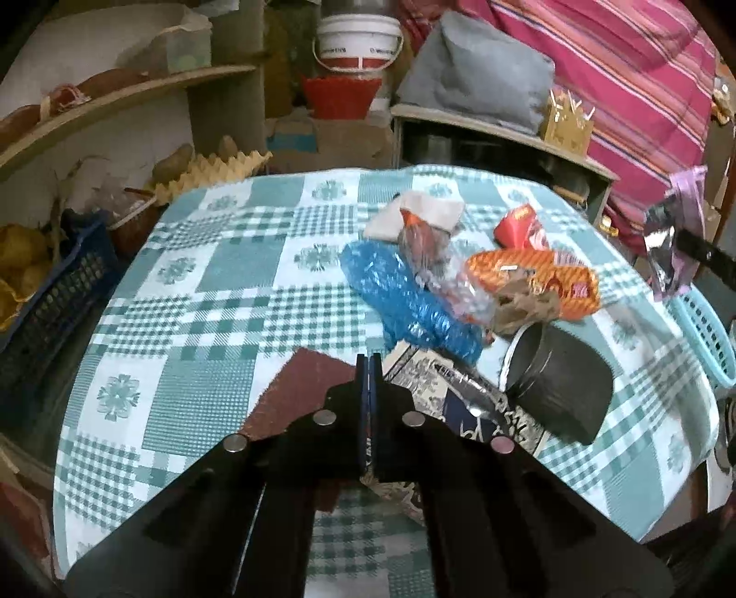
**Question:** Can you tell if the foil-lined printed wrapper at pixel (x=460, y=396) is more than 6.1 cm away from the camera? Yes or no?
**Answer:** yes

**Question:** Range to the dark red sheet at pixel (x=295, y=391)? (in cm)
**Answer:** 14.5 cm

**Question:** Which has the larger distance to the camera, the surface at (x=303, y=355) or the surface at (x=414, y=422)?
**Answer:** the surface at (x=303, y=355)

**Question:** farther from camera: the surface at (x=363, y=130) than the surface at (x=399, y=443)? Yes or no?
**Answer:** yes

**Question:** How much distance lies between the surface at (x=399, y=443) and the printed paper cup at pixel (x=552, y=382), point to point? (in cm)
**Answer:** 11.8 cm

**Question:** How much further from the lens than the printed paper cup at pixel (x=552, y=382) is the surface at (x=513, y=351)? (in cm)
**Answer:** 5.3 cm

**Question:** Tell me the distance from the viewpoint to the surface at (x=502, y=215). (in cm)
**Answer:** 36.9 cm

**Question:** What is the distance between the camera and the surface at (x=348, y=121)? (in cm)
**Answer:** 62.1 cm

